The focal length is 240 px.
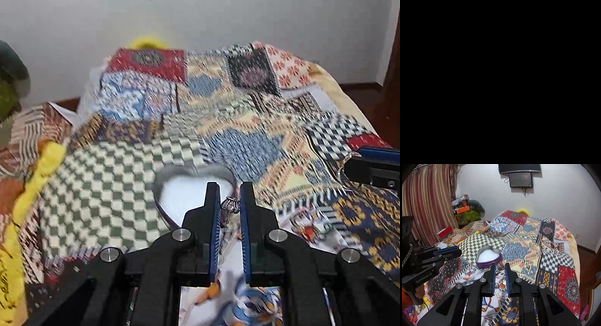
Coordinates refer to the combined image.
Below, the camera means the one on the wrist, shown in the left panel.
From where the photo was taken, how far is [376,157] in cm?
13.4

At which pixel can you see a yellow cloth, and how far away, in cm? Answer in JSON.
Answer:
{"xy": [39, 175], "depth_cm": 42.8}

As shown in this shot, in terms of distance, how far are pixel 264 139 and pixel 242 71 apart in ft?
1.434

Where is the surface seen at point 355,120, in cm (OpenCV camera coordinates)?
(33.7, -8.4, 42.5)

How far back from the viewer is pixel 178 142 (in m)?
0.364

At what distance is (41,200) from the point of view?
295 mm

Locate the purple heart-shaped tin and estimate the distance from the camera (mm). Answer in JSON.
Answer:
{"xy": [177, 187], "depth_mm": 293}

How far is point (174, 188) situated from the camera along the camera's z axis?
29.3cm

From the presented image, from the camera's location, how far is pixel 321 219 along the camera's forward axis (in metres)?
0.228

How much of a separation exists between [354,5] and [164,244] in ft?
6.677

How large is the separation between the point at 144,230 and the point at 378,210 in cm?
29.2

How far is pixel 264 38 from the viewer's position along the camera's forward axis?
137.1 centimetres

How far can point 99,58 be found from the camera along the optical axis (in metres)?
1.297

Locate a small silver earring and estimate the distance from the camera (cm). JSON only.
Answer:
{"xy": [230, 205], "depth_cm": 26.4}

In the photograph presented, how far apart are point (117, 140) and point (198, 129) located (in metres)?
0.146

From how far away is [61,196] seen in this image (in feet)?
0.947

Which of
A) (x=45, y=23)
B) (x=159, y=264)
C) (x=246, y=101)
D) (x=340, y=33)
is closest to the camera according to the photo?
(x=159, y=264)

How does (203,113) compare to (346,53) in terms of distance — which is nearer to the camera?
(203,113)

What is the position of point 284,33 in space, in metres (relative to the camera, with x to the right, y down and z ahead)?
(0.563, -0.880, 1.353)

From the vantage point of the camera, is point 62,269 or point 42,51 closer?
point 62,269
